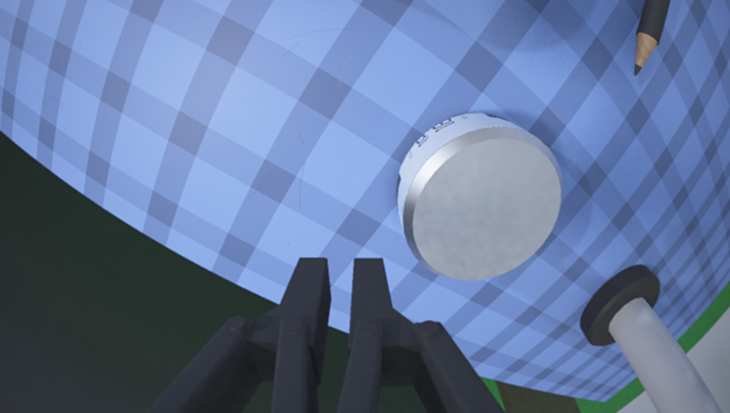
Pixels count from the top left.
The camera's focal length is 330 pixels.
[INFO] move to the can in tool frame (metres): right by 0.058, then up by 0.013, then forward by 0.040
[INFO] move to the surface at (x=542, y=385) in tool frame (metres): right by 0.211, then down by 0.247, then forward by 0.085
[INFO] move to the surface at (x=548, y=312) in tool frame (metres): right by 0.161, then down by 0.114, then forward by 0.082
[INFO] move to the surface at (x=101, y=33) in tool frame (metres): left by 0.139, then up by 0.102, then forward by 0.065
